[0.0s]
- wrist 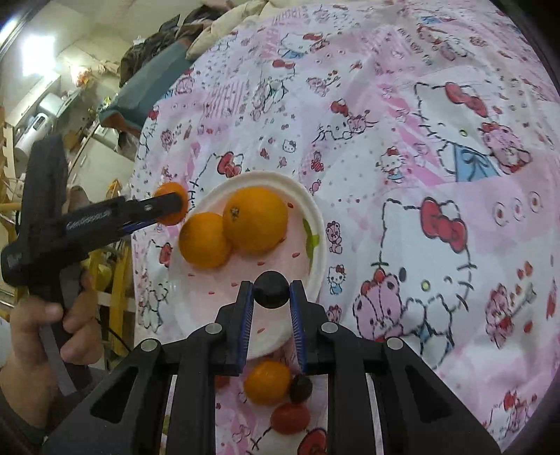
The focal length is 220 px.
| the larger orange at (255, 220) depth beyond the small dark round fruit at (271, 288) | 0.065 metres |
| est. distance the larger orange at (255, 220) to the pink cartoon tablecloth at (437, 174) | 0.162 metres |
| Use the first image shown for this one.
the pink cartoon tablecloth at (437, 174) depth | 0.134 metres |
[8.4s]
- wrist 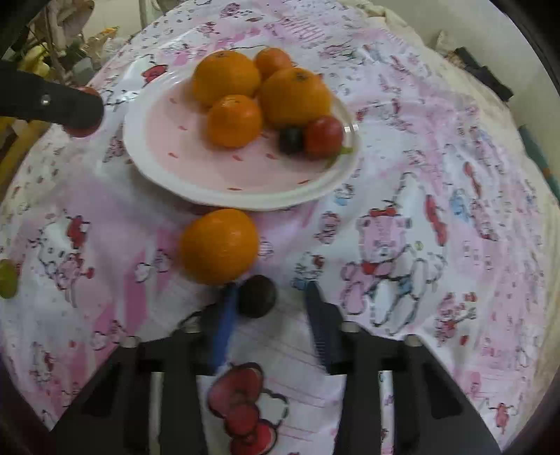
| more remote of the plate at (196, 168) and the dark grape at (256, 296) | the plate |
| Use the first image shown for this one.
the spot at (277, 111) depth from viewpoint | 0.251 metres |
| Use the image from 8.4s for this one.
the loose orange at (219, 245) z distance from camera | 0.096 metres |
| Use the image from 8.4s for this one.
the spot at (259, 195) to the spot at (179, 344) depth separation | 0.060 metres |
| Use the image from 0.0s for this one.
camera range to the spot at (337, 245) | 0.176 metres |
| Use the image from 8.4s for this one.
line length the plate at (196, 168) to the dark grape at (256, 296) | 0.100 metres |
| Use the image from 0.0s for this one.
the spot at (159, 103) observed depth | 0.375 metres |
